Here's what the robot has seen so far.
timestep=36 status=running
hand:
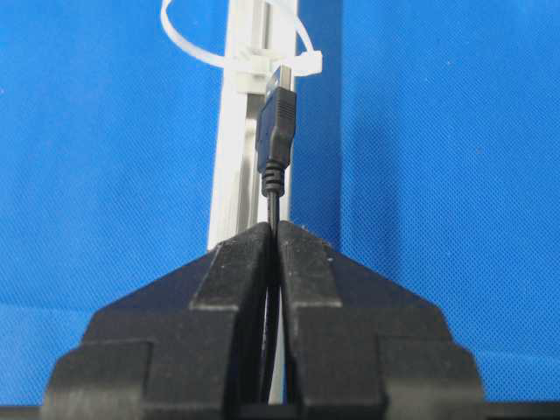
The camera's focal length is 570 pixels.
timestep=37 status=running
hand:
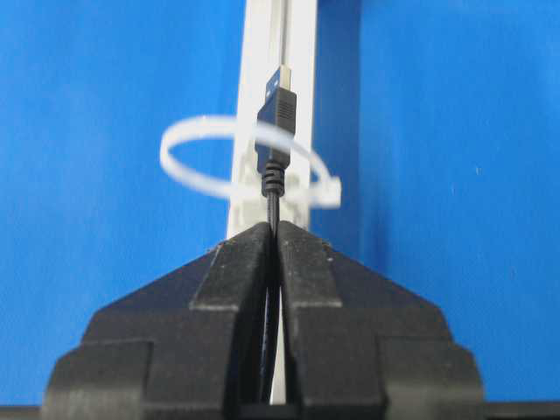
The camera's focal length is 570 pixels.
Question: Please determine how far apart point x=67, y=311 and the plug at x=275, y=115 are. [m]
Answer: 0.121 m

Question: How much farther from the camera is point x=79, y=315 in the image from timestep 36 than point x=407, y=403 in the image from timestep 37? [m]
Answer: 0.147 m

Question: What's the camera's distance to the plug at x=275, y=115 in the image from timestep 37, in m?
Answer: 0.149 m

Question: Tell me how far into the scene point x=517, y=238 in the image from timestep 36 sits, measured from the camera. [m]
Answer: 0.236 m

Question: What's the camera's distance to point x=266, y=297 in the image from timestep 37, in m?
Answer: 0.130 m

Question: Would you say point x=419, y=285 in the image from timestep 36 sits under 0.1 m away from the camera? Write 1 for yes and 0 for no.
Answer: 0

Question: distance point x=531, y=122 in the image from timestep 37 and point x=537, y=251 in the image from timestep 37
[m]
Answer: 0.060 m

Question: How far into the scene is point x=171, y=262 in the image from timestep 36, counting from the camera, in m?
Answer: 0.229 m

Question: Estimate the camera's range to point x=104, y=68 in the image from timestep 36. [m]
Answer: 0.261 m

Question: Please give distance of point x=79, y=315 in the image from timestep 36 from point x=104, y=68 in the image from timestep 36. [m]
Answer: 0.114 m

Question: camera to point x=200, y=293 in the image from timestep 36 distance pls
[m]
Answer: 0.097 m

